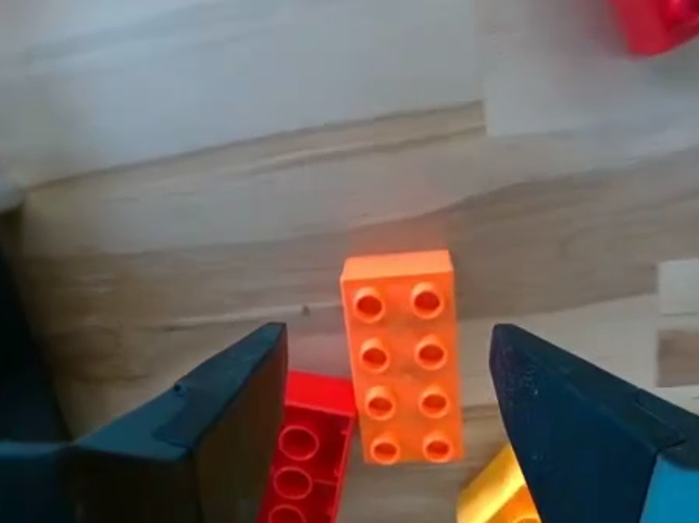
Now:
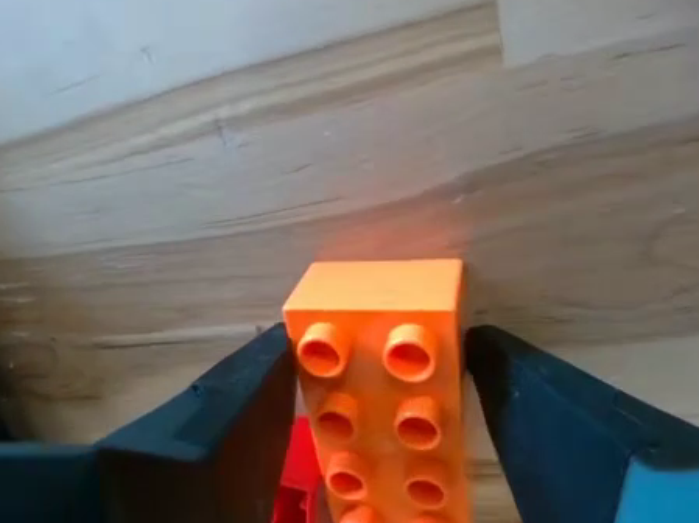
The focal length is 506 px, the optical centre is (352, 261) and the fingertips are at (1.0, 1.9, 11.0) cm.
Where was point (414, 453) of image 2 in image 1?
[429, 372]
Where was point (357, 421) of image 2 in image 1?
[389, 353]
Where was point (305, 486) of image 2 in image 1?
[349, 412]
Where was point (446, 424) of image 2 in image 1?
[449, 349]
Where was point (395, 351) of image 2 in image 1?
[418, 299]
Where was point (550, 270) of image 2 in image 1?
[503, 261]
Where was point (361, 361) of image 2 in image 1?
[394, 312]
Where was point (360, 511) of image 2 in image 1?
[388, 428]
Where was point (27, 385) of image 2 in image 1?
[84, 368]
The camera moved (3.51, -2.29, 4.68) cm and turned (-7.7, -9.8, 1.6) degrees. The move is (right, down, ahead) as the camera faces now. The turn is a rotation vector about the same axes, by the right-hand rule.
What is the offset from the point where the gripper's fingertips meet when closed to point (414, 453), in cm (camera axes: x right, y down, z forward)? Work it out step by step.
Same point in image 1: (429, 372)
Lens distortion: small
Corrected for the turn = (429, 372) rotated by (7.7, 9.8, -1.6) degrees = (521, 302)
Disparity in y = 302 - 453 = -151 px
Pixels from centre = 302 - 261 = 41 px
Depth = (focal length * move down - pixels from centre * move ahead) / disparity = (506 * (-2.29) - 41 * 4.68) / (-151) = (-1158.74 - 191.88) / (-151) = -1350.62 / (-151) = 8.9 cm
Right of the camera = (x - centre x) * depth / focal length = (414 - 352) * 8.9 / 506 = 1.1 cm
Down from the camera = (y - centre y) * depth / focal length = (453 - 261) * 8.9 / 506 = 3.4 cm
From the fingertips = (right, down, depth) - fingertips = (1.1, 3.4, 8.9) - (1.0, 1.9, 11.0) = (0.1, 1.5, -2.1) cm
Would closing now pinch that exact spot? yes
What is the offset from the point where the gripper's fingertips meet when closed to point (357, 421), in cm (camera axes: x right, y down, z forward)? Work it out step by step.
Same point in image 1: (389, 353)
Lens distortion: small
Corrected for the turn = (389, 353) rotated by (7.7, 9.8, -1.6) degrees = (479, 283)
Disparity in y = 283 - 421 = -138 px
Pixels from centre = 283 - 261 = 22 px
Depth = (focal length * move down - pixels from centre * move ahead) / disparity = (506 * (-2.29) - 22 * 4.68) / (-138) = (-1158.74 - 102.96) / (-138) = -1261.7 / (-138) = 9.1 cm
Right of the camera = (x - centre x) * depth / focal length = (357 - 352) * 9.1 / 506 = 0.1 cm
Down from the camera = (y - centre y) * depth / focal length = (421 - 261) * 9.1 / 506 = 2.9 cm
From the fingertips = (right, down, depth) - fingertips = (0.1, 2.9, 9.1) - (1.0, 1.9, 11.0) = (-0.9, 1.0, -1.9) cm
Would closing now pinch that exact spot? yes
